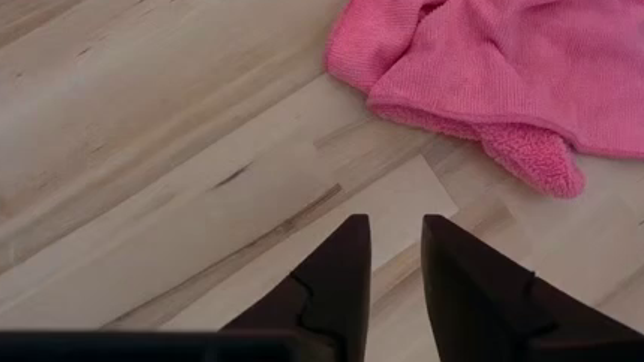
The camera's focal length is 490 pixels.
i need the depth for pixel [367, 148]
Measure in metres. It's roughly 0.287 metres from the lens.
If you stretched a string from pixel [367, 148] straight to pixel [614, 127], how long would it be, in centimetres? My estimate is 15.5 centimetres.
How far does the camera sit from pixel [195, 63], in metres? The depth is 0.285 metres.
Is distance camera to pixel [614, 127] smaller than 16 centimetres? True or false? false
